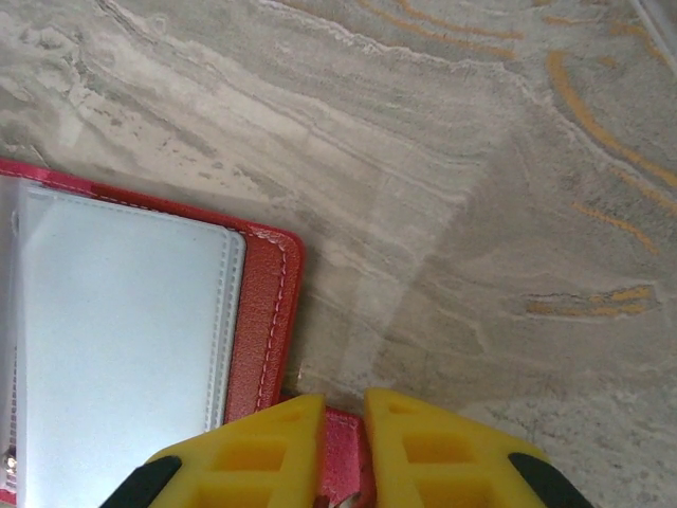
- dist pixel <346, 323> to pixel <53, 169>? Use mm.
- About 88 mm.
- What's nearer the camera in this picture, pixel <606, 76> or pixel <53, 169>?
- Pixel <606, 76>.
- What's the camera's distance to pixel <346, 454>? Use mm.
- About 100 mm.
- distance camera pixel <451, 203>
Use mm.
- About 87 mm.
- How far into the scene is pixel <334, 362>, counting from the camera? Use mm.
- About 99 mm.
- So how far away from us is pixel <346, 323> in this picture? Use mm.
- About 96 mm.
